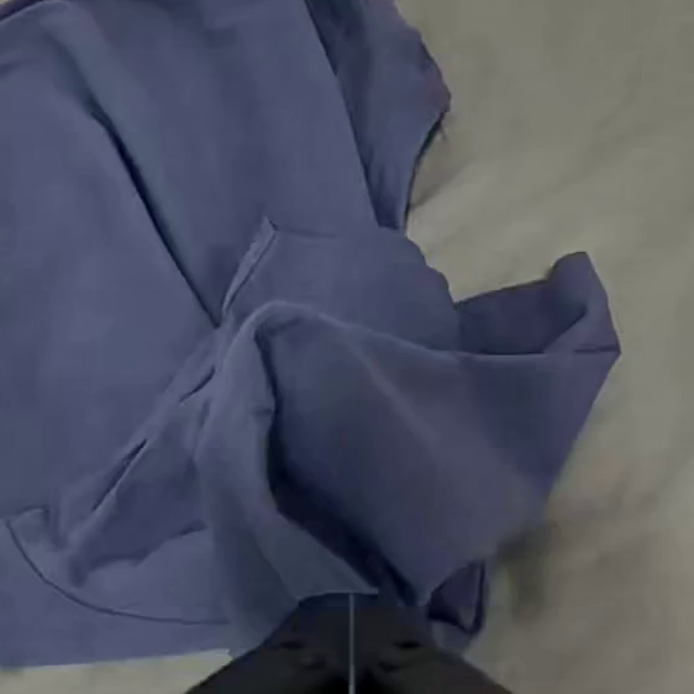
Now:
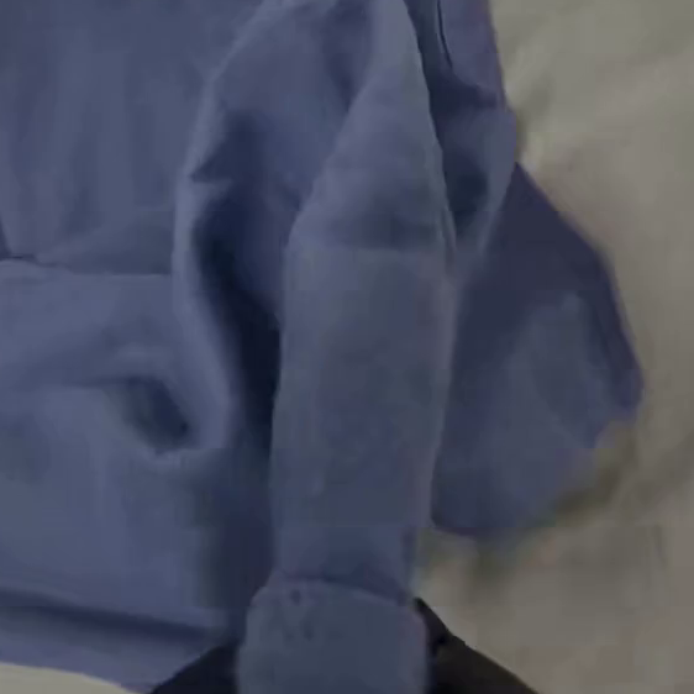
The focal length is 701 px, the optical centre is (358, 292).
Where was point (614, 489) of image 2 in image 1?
[615, 500]
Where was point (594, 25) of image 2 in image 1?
[532, 142]
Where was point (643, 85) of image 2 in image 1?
[580, 184]
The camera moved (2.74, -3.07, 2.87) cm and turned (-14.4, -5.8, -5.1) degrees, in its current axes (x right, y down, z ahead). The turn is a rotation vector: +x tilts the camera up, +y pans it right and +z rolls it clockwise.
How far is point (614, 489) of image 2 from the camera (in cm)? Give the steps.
In image 1: (615, 500)
Lens distortion: too large to triangulate
Estimated depth ≈ 17.0 cm
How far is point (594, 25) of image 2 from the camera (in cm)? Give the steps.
In image 1: (532, 142)
Lens distortion: too large to triangulate
Estimated depth ≈ 23.1 cm
